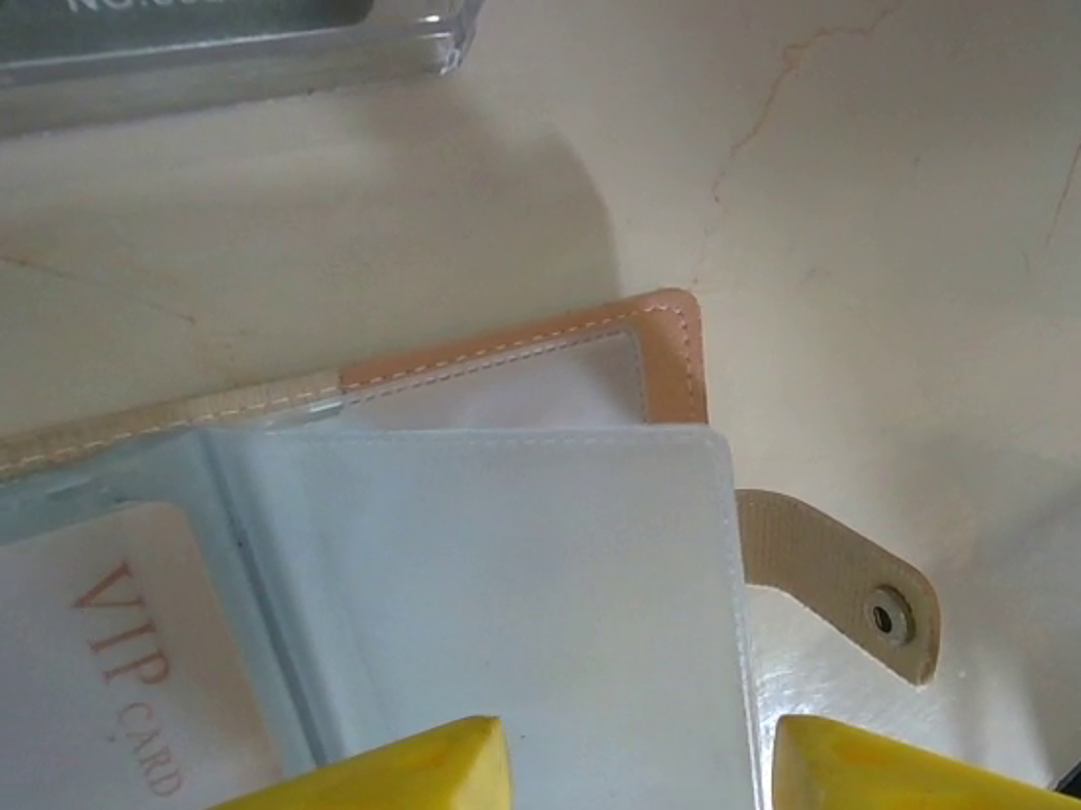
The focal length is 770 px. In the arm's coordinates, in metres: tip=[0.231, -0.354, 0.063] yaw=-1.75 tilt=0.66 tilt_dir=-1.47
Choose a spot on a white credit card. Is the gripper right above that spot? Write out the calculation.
White credit card: at (132, 728)
Spot straight below the gripper: (475, 617)
Gap right in the picture ≈ -0.051 m
Gap up in the picture ≈ -0.001 m
Picture right, in the arm's axes = (cos(yaw), sin(yaw)) = (cos(-1.75), sin(-1.75)) = (-0.178, -0.984)
Picture up, in the arm's axes = (-sin(yaw), cos(yaw)) = (0.984, -0.178)
Move = gap right · picture right + gap up · picture up = -0.051 · (-0.178, -0.984) + (-0.001) · (0.984, -0.178) = (0.008, 0.050) m
Target = tip + move = (0.231, -0.354) + (0.008, 0.050) = (0.239, -0.304) m
Length of the move = √(0.008² + 0.050²) = 0.051 m
Lined up (within 0.02 m)? 0.051 ≥ 0.02, so no
